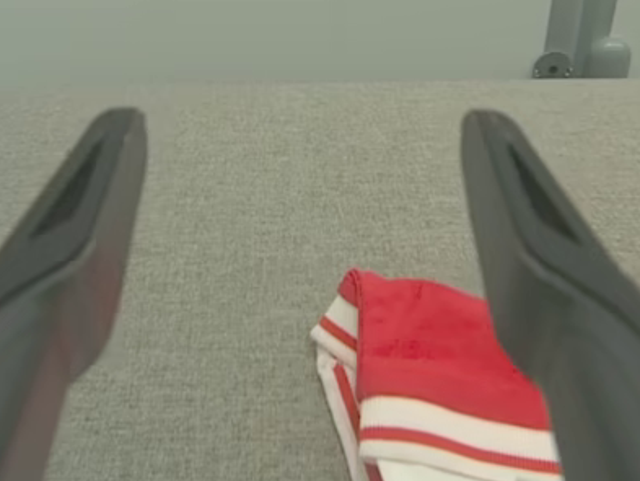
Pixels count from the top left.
<question>Depth to pixel x=83, y=232, please. Use centimetres. No need to be exact.</question>
<answer>About 8 cm.</answer>
<question>How far are pixel x=543, y=69 and pixel x=306, y=449 from each other? Use centimetres. No need to be exact.</question>
<answer>About 60 cm.</answer>
<question>What's the extra depth of pixel x=373, y=240 beyond pixel x=306, y=449? Use centimetres. No need to be exact.</question>
<answer>About 7 cm.</answer>
<question>pixel x=25, y=331 vs pixel x=543, y=69, which is further away</question>
<answer>Pixel x=543, y=69.</answer>
